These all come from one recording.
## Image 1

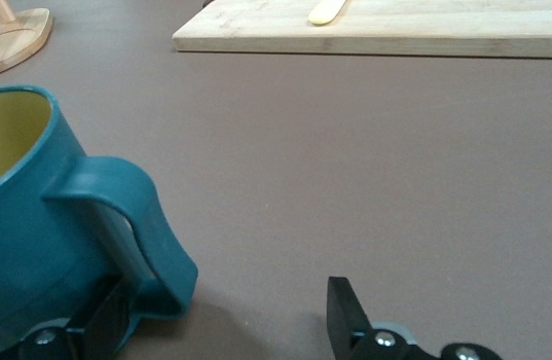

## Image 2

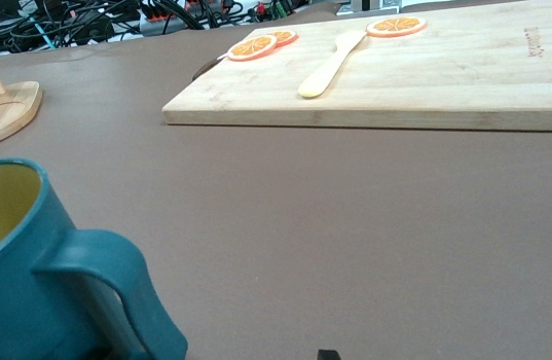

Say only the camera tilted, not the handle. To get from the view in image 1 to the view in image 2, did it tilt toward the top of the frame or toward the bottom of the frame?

toward the top of the frame

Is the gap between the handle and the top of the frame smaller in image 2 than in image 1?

no

